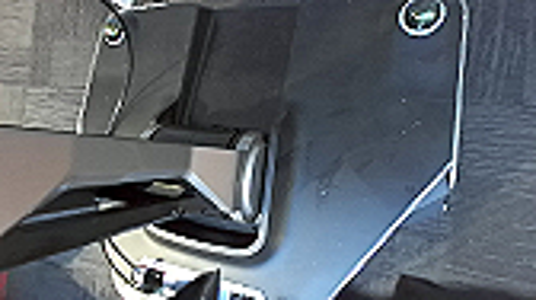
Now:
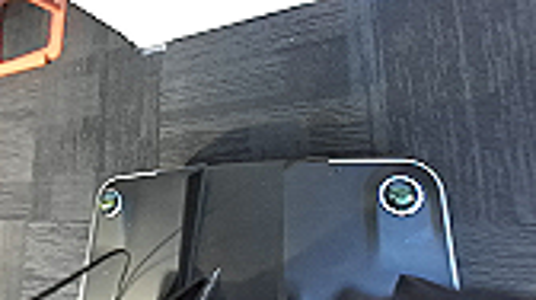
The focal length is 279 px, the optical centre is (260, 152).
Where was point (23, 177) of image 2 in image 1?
[22, 40]
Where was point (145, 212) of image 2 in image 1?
[150, 42]
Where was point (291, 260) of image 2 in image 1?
[295, 83]
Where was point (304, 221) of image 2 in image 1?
[315, 46]
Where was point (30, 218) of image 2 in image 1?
[29, 84]
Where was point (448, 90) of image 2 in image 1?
out of view
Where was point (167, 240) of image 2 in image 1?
[170, 68]
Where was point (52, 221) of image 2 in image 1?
[52, 87]
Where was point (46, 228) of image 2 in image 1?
[45, 94]
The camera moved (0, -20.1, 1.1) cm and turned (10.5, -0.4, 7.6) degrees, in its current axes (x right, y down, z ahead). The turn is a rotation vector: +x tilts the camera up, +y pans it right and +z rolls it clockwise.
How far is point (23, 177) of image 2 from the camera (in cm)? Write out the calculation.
Match in image 1: (22, 40)
Lens distortion: small
With the camera's turn undone = (22, 40) rotated by (-10.5, 0.4, -7.6) degrees = (27, 126)
Shift in y = 126 - 177 = -51 px
Pixels from centre = 126 - 152 = -26 px
Depth = (focal length × move down - pixels from centre × move ahead) / shift = (279 × (-20.1) - (-26) × 1.1) / (-51) = (-5607.9 - (-28.6)) / (-51) = -5579.3 / (-51) = 109.4 cm
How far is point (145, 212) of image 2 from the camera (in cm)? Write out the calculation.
Match in image 1: (150, 42)
Lens distortion: small
With the camera's turn undone = (150, 42) rotated by (-10.5, 0.4, -7.6) degrees = (148, 112)
Shift in y = 112 - 212 = -100 px
Pixels from centre = 112 - 152 = -40 px
Depth = (focal length × move down - pixels from centre × move ahead) / shift = (279 × (-20.1) - (-40) × 1.1) / (-100) = (-5607.9 - (-44)) / (-100) = -5563.9 / (-100) = 55.6 cm
